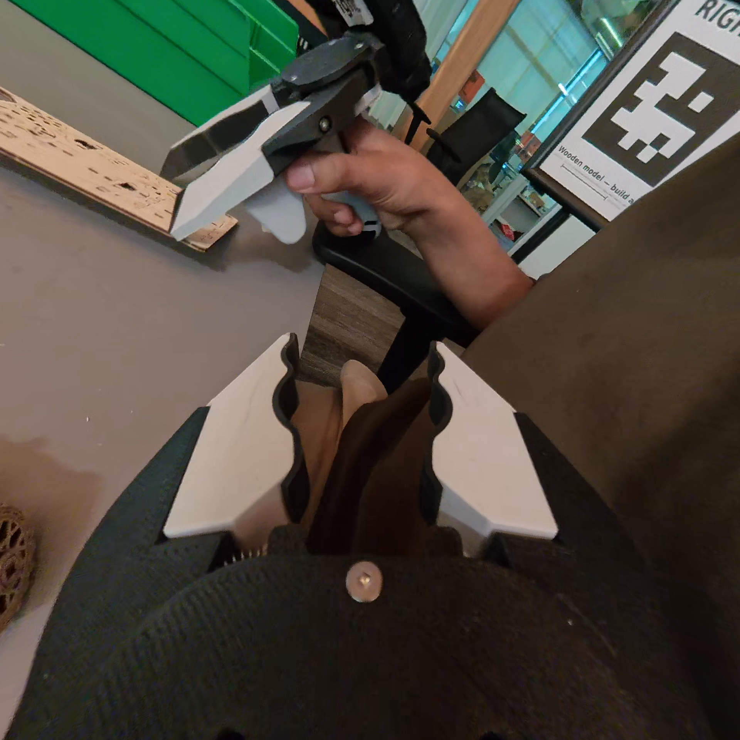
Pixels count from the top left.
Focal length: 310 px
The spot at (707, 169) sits 7.7in from the camera.
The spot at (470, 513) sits 2.6in from the camera.
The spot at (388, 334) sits 67.1in from the camera.
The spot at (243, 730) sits 1.5in from the camera.
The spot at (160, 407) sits 5.6in from the camera.
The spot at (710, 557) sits 3.7in from the camera.
